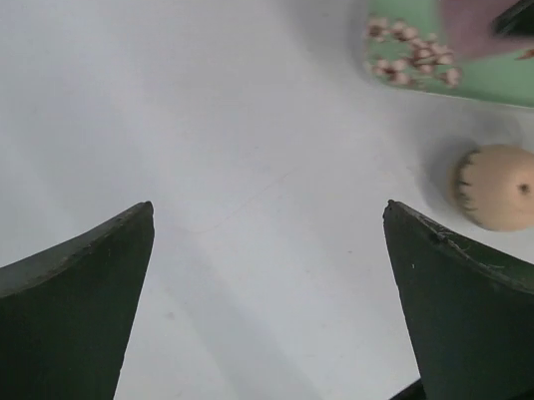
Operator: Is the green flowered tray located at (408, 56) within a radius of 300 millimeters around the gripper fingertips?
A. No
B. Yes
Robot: A.
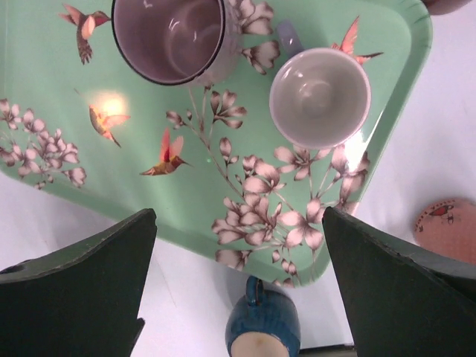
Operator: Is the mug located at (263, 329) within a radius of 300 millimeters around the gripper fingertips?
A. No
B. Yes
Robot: B.
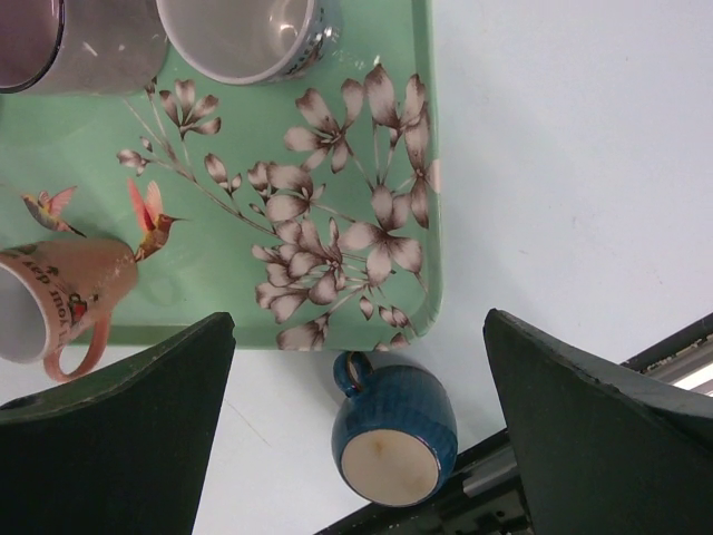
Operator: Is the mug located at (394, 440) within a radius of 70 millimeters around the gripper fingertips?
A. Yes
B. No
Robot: B.
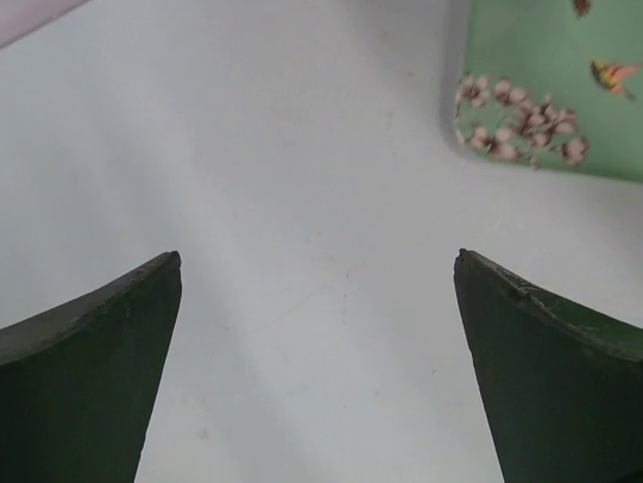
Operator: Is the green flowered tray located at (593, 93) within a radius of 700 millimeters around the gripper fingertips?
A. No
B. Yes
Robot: B.
